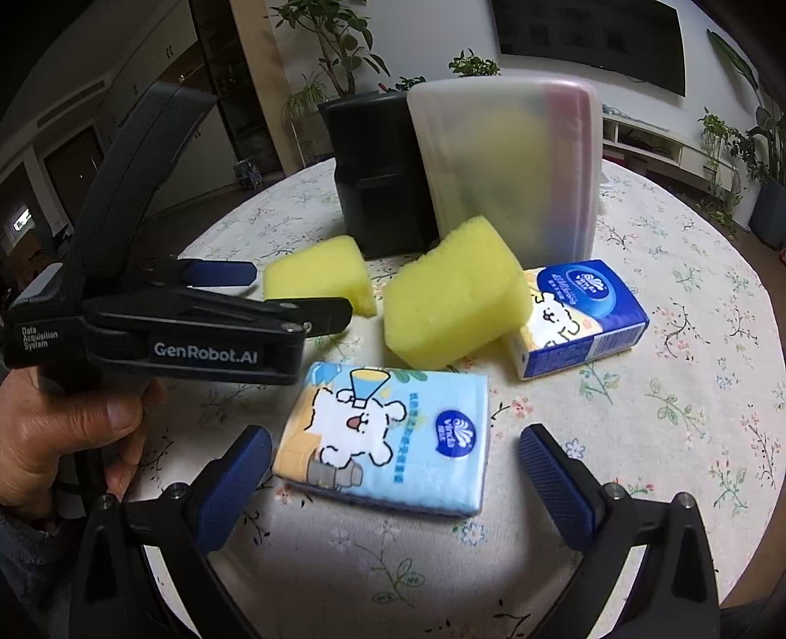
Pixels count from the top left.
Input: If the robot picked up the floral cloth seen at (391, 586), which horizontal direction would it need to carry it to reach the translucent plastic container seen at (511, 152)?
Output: right
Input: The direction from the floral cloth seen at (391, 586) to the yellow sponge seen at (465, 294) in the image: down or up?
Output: up
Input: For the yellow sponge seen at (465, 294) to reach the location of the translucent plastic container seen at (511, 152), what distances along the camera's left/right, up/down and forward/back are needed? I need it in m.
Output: 0.028 to the right, 0.072 up, 0.001 back
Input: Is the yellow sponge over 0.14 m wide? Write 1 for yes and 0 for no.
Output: 0
